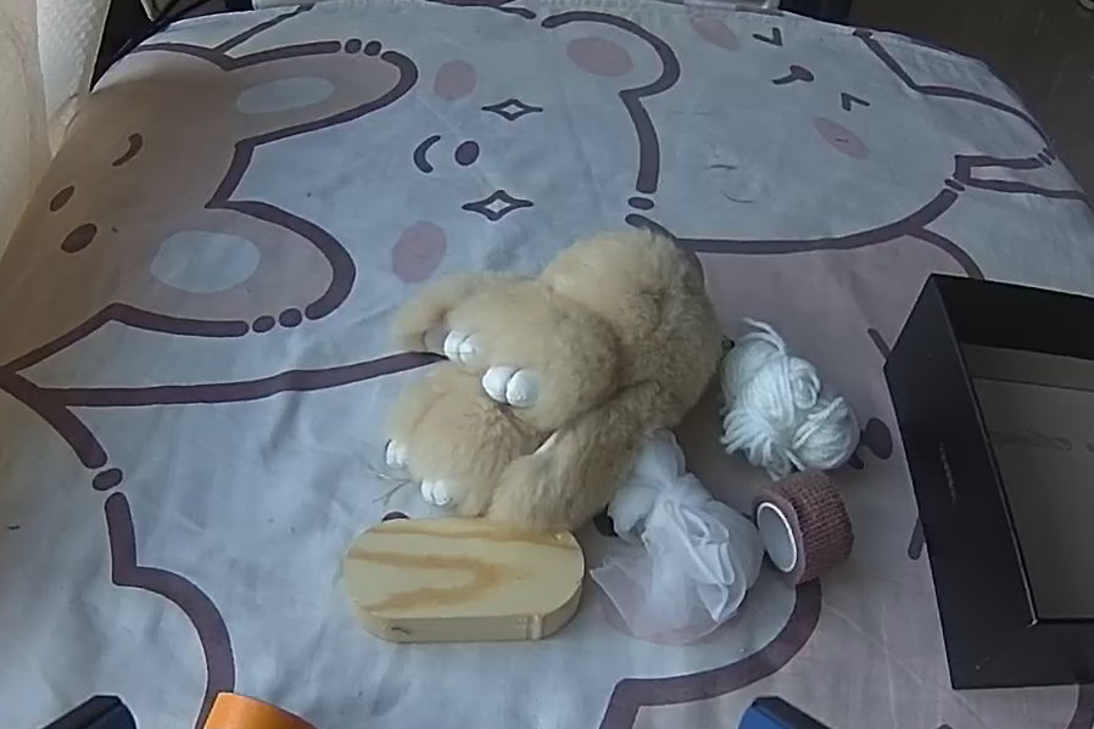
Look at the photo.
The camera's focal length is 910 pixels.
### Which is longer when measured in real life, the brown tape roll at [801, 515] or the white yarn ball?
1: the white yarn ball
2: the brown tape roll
1

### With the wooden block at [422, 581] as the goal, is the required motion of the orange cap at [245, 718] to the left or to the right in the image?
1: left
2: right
2

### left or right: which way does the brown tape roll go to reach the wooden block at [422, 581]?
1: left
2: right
1

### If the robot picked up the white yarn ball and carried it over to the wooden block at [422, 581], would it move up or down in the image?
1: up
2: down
2

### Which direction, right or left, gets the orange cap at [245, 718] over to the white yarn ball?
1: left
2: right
2

